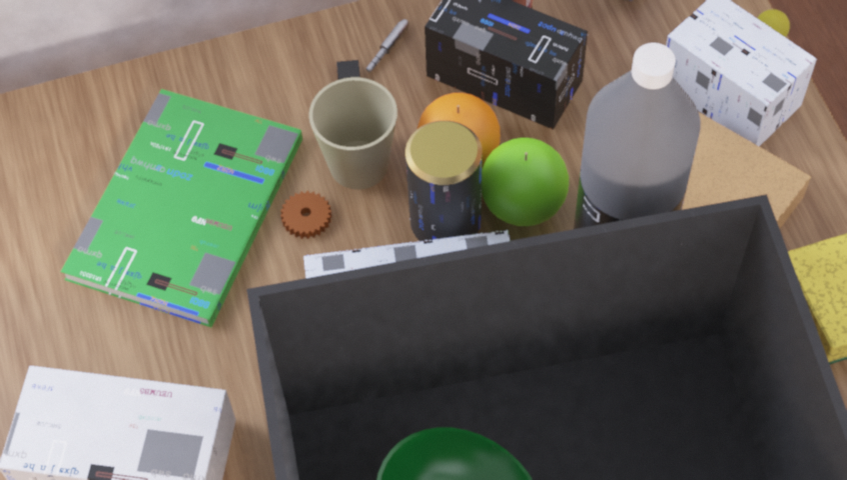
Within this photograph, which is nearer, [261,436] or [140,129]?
[261,436]

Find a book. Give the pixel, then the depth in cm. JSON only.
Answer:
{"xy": [184, 207], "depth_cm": 138.7}

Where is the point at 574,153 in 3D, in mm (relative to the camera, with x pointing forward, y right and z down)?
(1426, 144, -82)

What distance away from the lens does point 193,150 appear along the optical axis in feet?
4.657

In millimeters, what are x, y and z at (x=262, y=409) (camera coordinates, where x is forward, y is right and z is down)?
(1300, -140, 147)

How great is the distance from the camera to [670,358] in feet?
4.302

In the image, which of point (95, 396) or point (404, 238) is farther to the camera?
point (404, 238)

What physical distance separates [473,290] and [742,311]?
0.236 metres

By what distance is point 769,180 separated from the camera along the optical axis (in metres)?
1.361

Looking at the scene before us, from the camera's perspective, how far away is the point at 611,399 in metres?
1.293

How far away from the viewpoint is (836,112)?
2.309 meters

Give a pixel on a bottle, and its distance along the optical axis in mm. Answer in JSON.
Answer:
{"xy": [637, 143], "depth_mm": 1129}

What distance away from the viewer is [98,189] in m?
1.419

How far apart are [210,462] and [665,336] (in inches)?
16.00

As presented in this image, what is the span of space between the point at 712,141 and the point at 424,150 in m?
0.284

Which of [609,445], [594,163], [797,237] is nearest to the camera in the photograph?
[594,163]

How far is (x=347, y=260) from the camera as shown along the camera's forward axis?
1330mm

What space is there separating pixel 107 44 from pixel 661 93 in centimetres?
69.4

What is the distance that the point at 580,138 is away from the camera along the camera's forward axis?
1435mm
